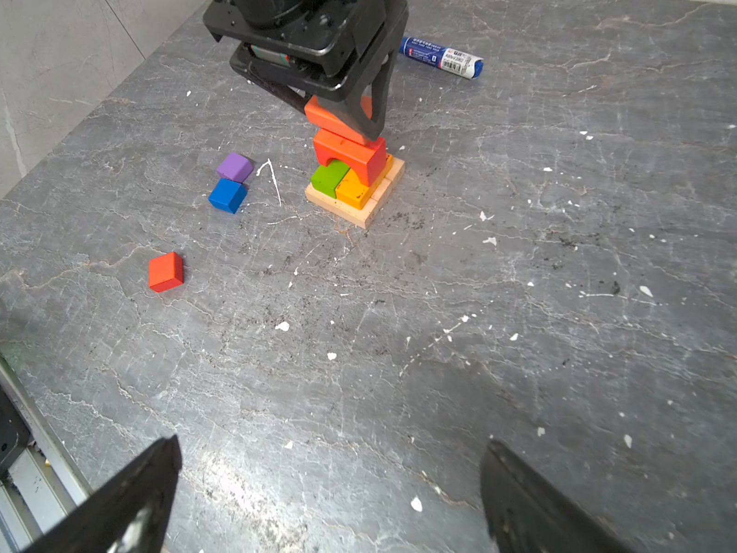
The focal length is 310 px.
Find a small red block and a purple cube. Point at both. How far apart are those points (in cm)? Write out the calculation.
Small red block: at (165, 267), depth ≈ 31.5 cm
Purple cube: at (236, 167), depth ≈ 35.2 cm
Difference across the image ≈ 12.2 cm
Depth difference = 35.2 - 31.5 = 3.7 cm
Distance = √(difference across the image² + depth difference²) = √(12.2² + 3.7²) = 12.7 cm
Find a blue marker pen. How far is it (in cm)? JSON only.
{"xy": [438, 56], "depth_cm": 35.7}
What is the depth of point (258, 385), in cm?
26.5
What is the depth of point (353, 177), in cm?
29.5
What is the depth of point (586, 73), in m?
0.32
